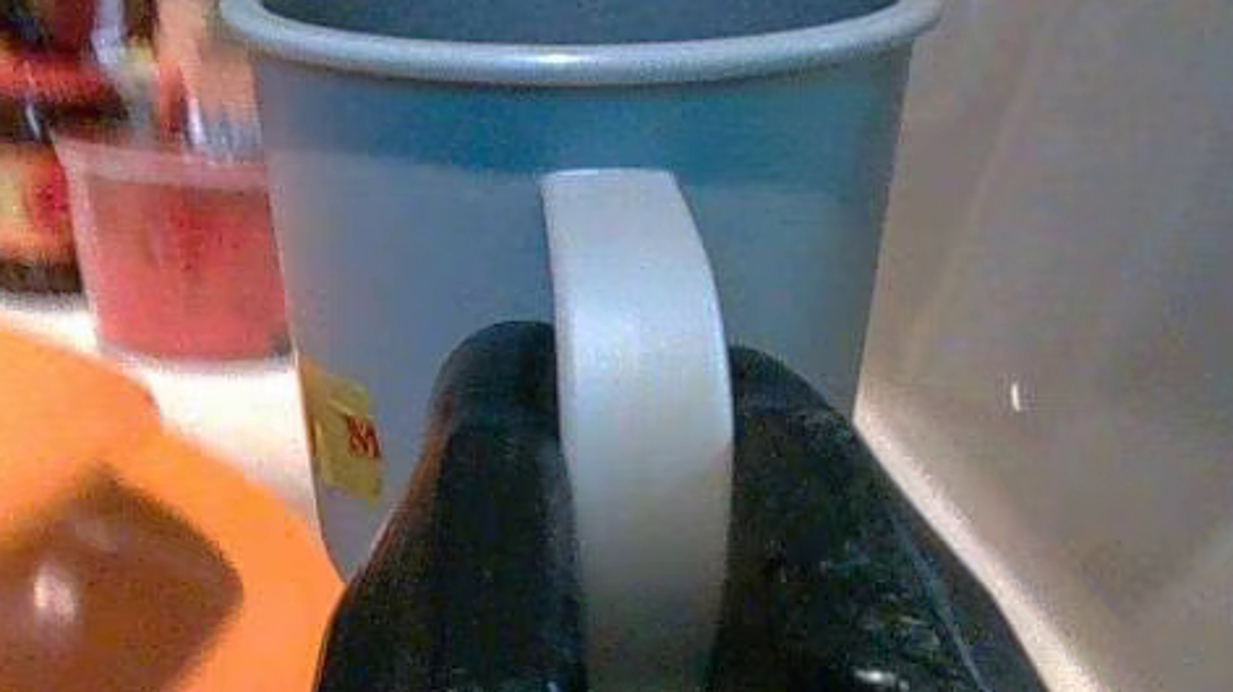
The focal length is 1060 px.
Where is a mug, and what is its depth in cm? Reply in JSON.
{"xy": [620, 142], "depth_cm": 9.6}
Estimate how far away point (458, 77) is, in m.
0.10
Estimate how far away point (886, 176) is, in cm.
12.6
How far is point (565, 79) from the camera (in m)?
0.09
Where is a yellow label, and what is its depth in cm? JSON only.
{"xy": [346, 450], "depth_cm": 14.1}
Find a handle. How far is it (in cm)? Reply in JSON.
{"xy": [636, 306], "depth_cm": 7.7}
